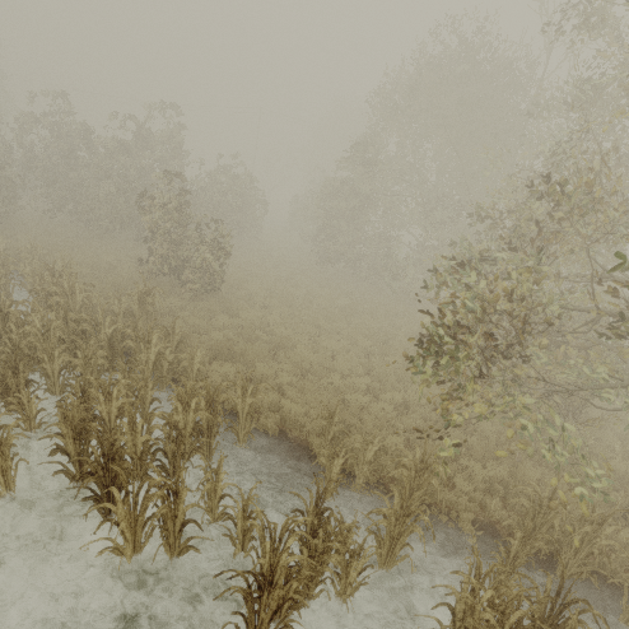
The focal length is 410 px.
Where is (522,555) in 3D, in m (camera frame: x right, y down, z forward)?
(3.05, 3.56, 6.09)

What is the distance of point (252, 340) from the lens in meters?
12.8

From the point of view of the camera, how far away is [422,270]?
20502 millimetres

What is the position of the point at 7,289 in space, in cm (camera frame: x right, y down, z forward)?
(-982, -79, 1246)

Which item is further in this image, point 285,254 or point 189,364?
point 285,254

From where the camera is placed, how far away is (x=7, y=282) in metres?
12.4

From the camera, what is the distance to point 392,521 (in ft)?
19.6

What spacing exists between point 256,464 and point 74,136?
22.3 m

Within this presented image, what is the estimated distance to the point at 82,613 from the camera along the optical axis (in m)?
4.98

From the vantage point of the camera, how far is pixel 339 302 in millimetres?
18449

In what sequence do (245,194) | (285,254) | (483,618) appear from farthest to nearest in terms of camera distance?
(285,254) > (245,194) > (483,618)

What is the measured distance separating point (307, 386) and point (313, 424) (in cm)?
135

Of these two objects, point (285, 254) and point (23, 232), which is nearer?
point (23, 232)

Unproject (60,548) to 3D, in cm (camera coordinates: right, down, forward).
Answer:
(-380, 349, 575)

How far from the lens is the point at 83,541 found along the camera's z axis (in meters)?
5.90

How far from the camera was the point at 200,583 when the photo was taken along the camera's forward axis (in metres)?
5.64

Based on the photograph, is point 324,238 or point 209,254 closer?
point 209,254

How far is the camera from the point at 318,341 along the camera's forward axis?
1377 cm

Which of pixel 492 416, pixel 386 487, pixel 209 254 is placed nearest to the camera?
pixel 492 416

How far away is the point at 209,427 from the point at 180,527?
7.10 ft

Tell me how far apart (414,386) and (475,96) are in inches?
581

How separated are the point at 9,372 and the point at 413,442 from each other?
8.57 m

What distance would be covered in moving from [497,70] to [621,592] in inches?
726
